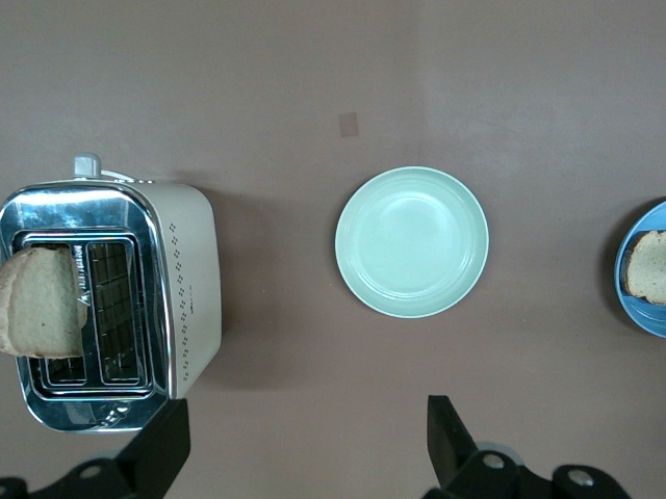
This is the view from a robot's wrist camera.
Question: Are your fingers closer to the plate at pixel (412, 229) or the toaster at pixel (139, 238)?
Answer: toaster

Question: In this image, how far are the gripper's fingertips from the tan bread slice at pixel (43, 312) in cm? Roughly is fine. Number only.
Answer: 32

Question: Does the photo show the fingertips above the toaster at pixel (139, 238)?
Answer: no

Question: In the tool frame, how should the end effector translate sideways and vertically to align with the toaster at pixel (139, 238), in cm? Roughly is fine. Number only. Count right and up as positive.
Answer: (-17, 6)

